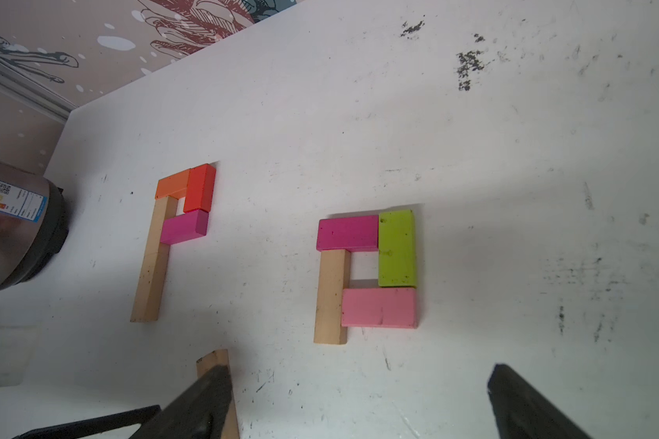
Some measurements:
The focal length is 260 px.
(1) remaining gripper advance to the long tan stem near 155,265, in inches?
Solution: About 8.0 in along the axis.
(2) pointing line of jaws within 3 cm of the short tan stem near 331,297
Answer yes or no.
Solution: No
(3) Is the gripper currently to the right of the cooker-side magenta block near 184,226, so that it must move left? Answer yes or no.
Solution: Yes
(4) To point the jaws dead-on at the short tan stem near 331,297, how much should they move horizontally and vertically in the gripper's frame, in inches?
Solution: Shift 1.0 in left and 2.5 in down.
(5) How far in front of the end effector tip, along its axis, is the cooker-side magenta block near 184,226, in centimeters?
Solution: 22.5 cm along the approach axis.
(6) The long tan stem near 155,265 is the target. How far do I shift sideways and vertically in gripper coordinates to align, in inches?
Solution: You'd move 9.9 in left and 3.6 in down.
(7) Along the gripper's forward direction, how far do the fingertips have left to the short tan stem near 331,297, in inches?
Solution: 4.6 in along the approach axis.
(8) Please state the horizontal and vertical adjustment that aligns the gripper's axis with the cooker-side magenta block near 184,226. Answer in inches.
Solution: It's 8.5 in left and 2.1 in down.
